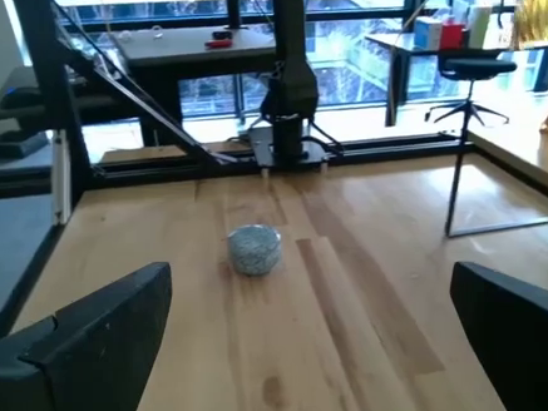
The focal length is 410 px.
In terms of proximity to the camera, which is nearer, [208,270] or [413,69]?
[208,270]

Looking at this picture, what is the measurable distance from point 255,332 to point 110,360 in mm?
337

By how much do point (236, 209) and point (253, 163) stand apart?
13.2cm

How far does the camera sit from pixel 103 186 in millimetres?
700

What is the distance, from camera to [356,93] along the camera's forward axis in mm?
3660

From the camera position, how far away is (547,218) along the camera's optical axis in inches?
22.32

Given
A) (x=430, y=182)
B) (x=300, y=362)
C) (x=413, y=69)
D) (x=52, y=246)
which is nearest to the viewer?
(x=300, y=362)

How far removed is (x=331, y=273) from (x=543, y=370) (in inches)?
15.96

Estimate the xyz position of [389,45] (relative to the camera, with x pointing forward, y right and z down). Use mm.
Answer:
(2687, 769, -1064)

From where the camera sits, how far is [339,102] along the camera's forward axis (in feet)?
12.087

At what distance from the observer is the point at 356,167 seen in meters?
0.737

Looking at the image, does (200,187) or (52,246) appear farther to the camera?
(200,187)

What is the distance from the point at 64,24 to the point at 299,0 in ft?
1.172

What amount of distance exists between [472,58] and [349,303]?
2.966m

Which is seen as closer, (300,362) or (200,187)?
(300,362)

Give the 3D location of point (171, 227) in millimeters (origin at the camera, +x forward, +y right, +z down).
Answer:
(582, -146, 32)

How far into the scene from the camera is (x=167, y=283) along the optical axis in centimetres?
10.4

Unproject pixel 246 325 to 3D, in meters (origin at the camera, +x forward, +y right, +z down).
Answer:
(0.407, -0.027, 0.120)

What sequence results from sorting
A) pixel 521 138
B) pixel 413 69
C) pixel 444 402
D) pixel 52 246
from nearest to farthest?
1. pixel 444 402
2. pixel 521 138
3. pixel 52 246
4. pixel 413 69

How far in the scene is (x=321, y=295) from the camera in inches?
17.44

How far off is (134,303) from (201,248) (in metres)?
0.454

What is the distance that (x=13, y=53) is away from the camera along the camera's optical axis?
3.257 meters

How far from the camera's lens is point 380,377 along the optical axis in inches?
13.61
